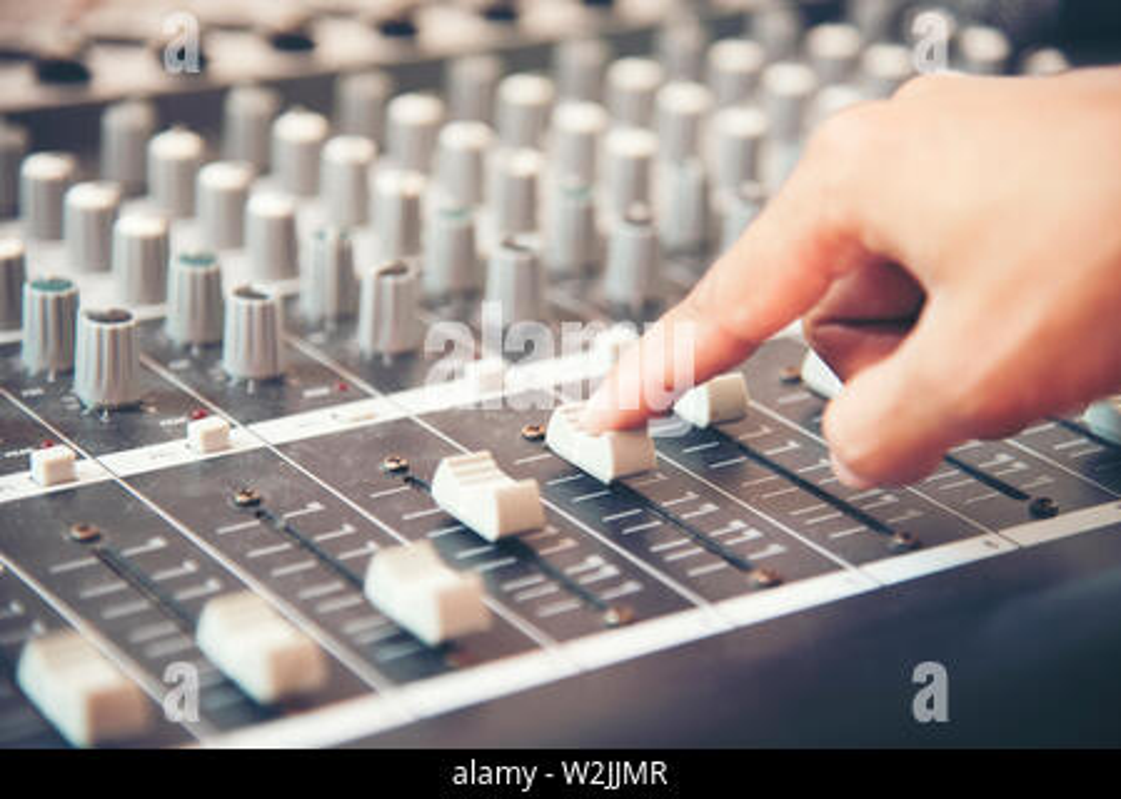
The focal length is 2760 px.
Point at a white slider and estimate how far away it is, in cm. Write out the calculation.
Position in the image: (81, 690)
Edges: (23, 647), (138, 735)
Apparent size = sqrt((138 - 23)^2 + (735 - 647)^2) = 145 px
Physical size: about 1.9 cm
Distance = focal length * physical size / apparent size = 2760 * 1.9 / 145 = 36.2 cm
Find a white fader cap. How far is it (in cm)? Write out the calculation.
Position in the image: (425, 593)
Edges: (370, 565), (488, 625)
Apparent size = sqrt((488 - 370)^2 + (625 - 565)^2) = 132 px
Physical size: about 1.8 cm
Distance = focal length * physical size / apparent size = 2760 * 1.8 / 132 = 37.6 cm
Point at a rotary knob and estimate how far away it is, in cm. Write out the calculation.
Position in the image: (632, 260)
Edges: (627, 310), (637, 205)
Apparent size = sqrt((637 - 627)^2 + (310 - 205)^2) = 105 px
Physical size: about 2.0 cm
Distance = focal length * physical size / apparent size = 2760 * 2.0 / 105 = 52.6 cm
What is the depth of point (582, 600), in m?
0.400
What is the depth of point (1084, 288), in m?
0.375
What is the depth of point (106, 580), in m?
0.396
